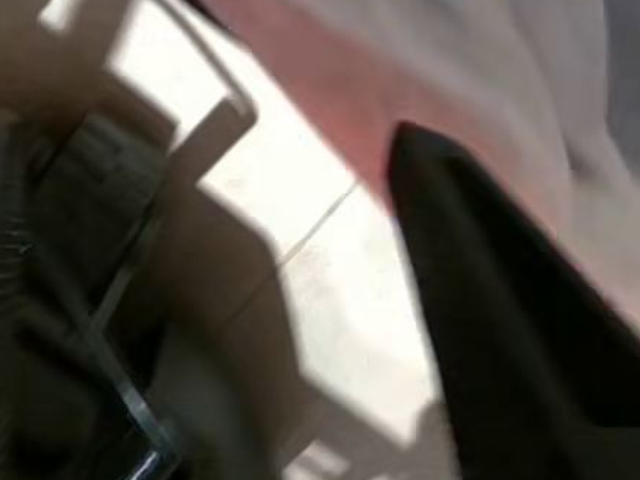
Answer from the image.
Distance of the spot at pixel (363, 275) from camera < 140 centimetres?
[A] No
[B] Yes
B
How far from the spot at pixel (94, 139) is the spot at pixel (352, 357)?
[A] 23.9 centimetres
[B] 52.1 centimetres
A
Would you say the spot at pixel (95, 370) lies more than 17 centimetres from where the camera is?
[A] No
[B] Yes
B
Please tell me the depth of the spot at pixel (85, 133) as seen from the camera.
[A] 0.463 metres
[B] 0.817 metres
A
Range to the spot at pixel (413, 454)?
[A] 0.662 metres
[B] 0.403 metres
A
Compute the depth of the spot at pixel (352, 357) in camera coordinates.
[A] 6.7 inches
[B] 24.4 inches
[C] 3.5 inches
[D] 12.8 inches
B
